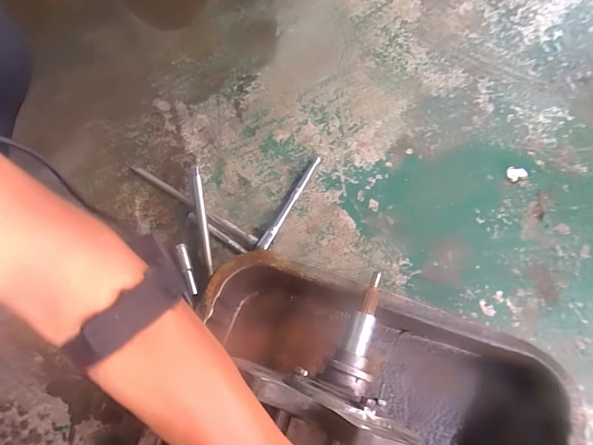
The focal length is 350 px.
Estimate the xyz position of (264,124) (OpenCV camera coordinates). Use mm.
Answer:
(-57, -173, 622)

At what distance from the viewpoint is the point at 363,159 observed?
60.7 cm

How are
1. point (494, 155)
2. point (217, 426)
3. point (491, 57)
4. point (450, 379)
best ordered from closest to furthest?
1. point (217, 426)
2. point (450, 379)
3. point (494, 155)
4. point (491, 57)

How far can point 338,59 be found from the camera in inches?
26.80

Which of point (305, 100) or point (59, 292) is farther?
point (305, 100)

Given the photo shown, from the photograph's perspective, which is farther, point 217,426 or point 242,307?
point 242,307

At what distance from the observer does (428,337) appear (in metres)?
0.478

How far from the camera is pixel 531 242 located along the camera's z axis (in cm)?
55.5

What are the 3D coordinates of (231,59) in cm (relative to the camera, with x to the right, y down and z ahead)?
(-12.7, -32.0, 69.2)

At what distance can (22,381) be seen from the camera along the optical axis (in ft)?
1.524

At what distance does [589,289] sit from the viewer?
1.733 feet

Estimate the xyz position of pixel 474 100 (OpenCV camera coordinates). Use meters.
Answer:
(0.331, -0.227, 0.656)

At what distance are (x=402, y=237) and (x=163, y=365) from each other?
16.87 inches

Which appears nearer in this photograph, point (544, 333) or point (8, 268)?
point (8, 268)

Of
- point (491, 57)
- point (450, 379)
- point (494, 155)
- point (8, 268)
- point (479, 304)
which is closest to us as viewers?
point (8, 268)

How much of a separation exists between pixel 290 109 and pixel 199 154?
182 millimetres

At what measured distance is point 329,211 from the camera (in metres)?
0.572

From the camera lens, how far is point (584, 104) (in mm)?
652

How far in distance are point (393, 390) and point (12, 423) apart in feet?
1.623

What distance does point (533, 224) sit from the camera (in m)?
0.567

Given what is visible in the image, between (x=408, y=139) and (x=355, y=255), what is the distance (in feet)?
0.788

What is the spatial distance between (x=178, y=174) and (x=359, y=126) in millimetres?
326

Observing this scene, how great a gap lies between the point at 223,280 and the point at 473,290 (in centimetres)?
36.8
